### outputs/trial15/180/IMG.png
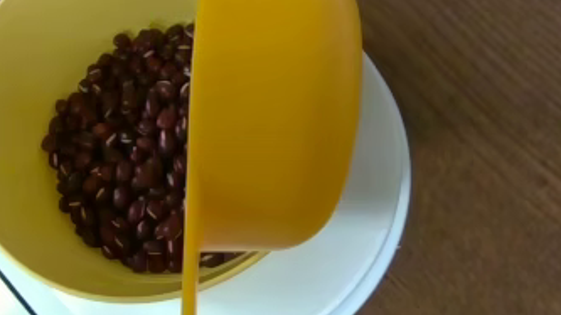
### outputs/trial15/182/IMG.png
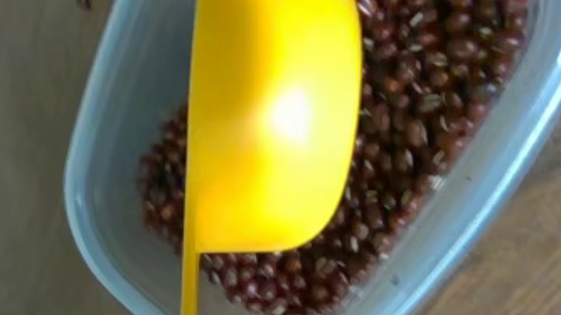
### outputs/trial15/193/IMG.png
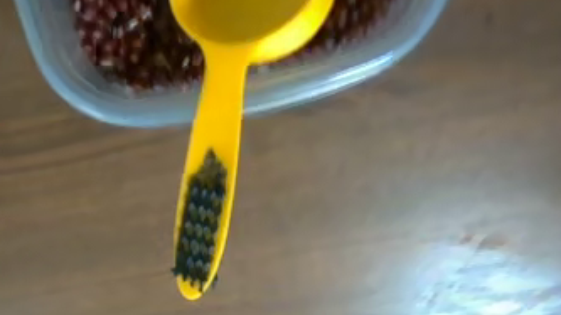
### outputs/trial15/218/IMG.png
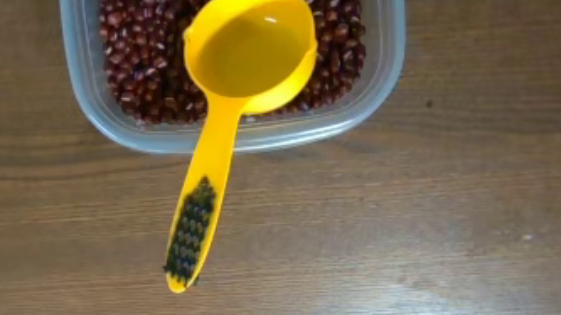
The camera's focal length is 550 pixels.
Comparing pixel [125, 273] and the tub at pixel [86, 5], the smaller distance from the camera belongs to the tub at pixel [86, 5].
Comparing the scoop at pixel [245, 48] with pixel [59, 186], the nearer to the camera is the scoop at pixel [245, 48].
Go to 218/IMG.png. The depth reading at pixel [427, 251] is 361 millimetres.
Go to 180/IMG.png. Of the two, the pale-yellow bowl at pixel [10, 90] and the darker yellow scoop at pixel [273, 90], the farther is the pale-yellow bowl.
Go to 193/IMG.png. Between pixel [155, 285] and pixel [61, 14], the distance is 157 millimetres.
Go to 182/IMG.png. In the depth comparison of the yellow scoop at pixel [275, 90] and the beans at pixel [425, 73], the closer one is the yellow scoop.
